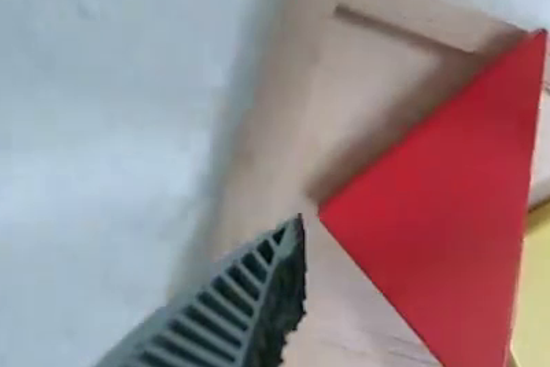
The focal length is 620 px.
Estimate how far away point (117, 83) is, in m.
0.144
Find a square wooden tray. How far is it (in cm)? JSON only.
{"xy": [371, 48], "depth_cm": 15.4}
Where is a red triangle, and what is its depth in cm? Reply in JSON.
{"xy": [428, 220], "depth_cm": 15.2}
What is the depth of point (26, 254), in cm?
14.6
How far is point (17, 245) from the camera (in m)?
0.145
